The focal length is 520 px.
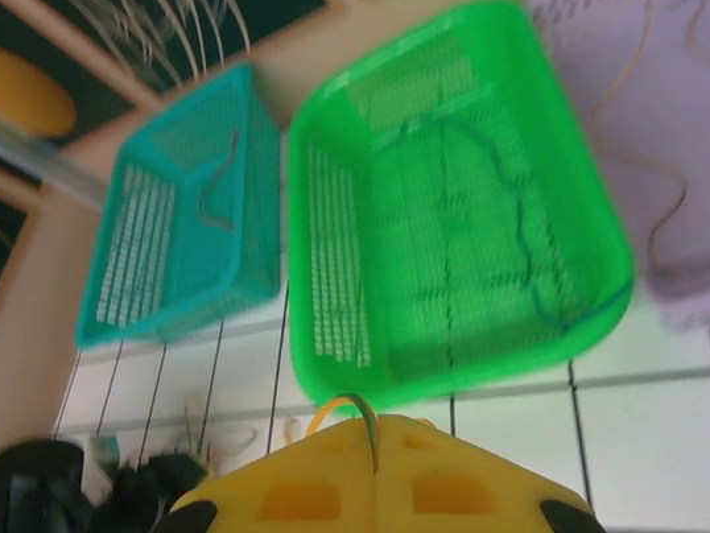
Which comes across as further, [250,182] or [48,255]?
[48,255]

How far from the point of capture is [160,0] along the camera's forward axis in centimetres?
61.5

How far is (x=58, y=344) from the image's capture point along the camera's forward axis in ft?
2.77

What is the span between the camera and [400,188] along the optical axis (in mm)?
575

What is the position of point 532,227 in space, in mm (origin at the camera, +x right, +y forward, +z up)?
(161, 468, 35)

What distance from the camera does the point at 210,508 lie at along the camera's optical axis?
0.06 m

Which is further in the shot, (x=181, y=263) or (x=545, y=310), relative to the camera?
(x=181, y=263)

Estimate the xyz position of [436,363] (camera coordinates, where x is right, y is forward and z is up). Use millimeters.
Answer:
(72, 465, -86)

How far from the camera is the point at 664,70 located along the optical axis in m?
0.46

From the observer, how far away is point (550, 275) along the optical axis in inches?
17.27

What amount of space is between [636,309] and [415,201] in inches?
9.64

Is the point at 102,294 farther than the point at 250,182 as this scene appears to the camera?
Yes

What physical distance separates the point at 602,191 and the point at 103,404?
2.195 feet

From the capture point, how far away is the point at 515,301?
447 mm

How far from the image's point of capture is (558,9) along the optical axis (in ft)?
1.60

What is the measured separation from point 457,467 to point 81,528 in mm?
421

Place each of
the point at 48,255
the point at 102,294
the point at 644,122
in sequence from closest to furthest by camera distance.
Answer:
the point at 644,122 → the point at 102,294 → the point at 48,255

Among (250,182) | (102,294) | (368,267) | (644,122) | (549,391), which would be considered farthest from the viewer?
(102,294)

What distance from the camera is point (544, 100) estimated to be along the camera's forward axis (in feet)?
1.34

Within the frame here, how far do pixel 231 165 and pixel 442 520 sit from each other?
76.2 centimetres

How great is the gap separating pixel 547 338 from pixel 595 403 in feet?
0.20

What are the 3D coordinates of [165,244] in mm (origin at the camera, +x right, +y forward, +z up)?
(-274, 757, 32)

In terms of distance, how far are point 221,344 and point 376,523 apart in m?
0.60
